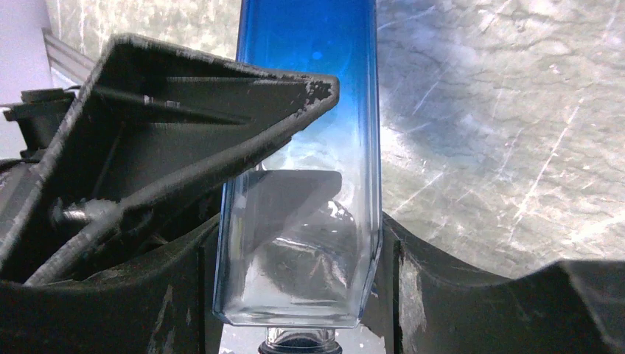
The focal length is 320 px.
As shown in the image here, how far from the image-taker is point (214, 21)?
34.2 cm

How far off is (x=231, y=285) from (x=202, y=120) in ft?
0.184

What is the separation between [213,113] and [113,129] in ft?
0.107

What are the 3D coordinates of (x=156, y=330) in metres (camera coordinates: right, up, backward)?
(-0.035, -0.034, -0.069)

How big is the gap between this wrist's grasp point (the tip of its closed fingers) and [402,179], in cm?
14.7

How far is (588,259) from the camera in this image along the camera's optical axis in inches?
8.34

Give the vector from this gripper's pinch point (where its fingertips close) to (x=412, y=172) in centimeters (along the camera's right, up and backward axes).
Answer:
(8.4, 2.1, -11.6)

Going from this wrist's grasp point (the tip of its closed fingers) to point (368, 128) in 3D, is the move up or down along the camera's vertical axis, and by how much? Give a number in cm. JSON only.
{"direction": "up", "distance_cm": 3.6}

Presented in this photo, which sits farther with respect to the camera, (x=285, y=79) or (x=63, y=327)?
(x=285, y=79)

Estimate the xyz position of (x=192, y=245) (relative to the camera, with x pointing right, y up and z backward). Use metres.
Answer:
(-0.037, -0.021, -0.094)

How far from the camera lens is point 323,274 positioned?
108 mm

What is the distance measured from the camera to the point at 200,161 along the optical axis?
9.7 centimetres

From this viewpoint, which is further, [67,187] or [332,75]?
[332,75]

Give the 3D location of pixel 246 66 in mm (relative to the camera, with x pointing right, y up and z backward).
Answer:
(-26, 39, -115)

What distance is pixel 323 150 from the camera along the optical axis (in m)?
0.117

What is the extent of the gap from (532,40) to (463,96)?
50 millimetres

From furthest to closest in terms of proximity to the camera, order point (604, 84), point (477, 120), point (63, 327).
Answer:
point (477, 120) > point (604, 84) > point (63, 327)

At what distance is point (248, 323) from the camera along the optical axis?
107mm

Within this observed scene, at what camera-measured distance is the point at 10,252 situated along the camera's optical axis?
0.074 metres

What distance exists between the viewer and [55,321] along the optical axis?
47 millimetres

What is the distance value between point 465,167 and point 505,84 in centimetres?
6.3

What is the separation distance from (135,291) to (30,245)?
40mm

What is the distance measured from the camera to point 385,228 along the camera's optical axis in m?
0.113

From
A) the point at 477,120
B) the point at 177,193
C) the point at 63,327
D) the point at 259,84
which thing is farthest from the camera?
the point at 477,120

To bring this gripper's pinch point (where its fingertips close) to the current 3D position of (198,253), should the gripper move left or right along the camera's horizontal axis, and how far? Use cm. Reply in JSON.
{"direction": "left", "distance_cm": 3.0}

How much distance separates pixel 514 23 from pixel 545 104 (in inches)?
2.11

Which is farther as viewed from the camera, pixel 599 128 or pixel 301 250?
pixel 599 128
